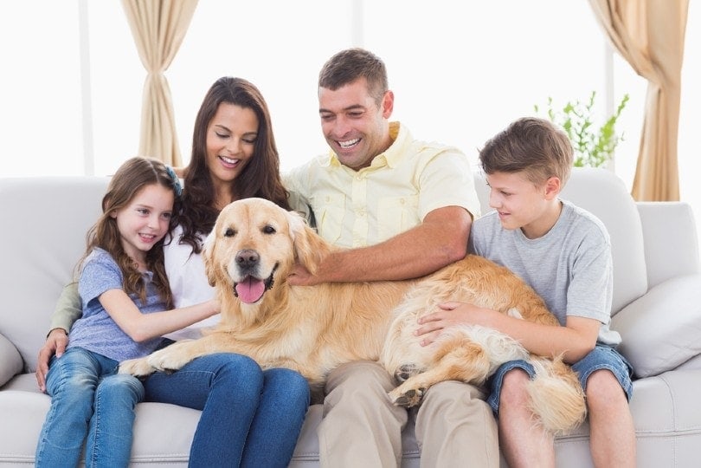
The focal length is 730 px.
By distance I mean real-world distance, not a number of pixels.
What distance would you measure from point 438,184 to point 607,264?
0.60 meters

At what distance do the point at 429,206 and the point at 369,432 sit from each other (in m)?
0.84

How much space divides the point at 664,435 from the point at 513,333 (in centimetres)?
46

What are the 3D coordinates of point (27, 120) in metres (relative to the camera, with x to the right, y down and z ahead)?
(-2.24, -0.79, 5.06)

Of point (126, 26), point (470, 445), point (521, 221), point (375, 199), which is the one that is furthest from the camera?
point (126, 26)

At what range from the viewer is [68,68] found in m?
5.05

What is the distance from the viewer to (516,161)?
6.54 ft

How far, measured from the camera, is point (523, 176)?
2.00 m

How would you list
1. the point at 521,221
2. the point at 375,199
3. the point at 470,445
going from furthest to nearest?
the point at 375,199 > the point at 521,221 > the point at 470,445

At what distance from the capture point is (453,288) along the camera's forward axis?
2.16 meters

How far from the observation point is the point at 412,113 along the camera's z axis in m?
5.31

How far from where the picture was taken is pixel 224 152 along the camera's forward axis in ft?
8.09

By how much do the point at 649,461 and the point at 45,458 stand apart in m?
1.50

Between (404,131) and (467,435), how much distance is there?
115 cm

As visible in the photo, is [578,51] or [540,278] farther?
[578,51]

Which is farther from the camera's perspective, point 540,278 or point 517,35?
point 517,35

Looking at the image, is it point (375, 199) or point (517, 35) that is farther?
point (517, 35)

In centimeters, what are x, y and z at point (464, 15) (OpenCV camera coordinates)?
(82, -158, 528)

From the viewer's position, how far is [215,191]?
2.56m

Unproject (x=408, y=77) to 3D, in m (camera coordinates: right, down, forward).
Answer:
(0.42, -1.13, 5.28)

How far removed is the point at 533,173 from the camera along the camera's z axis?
201 cm

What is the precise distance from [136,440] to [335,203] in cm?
104

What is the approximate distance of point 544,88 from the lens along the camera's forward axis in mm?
5367
